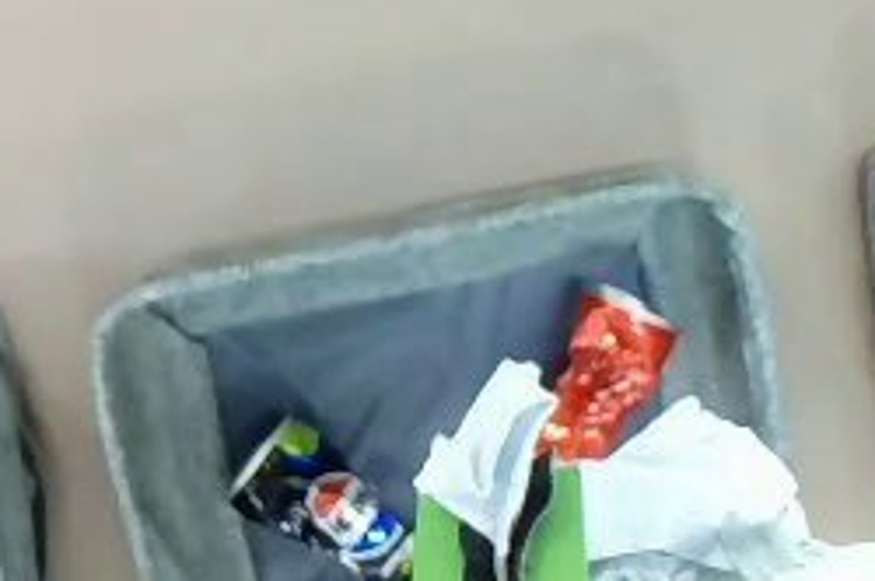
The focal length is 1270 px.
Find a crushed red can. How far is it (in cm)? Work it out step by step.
Position in the image: (617, 341)
Endpoints: (564, 365), (650, 394)
Apparent size = √((650 − 564)² + (394 − 365)²) = 91 px
Real size ≈ 4.1 cm
Depth = focal length × real size / apparent size = 1270 × 4.1 / 91 = 57.2 cm
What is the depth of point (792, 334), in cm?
61.1
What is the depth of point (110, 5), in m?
0.594
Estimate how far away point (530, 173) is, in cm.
60.4
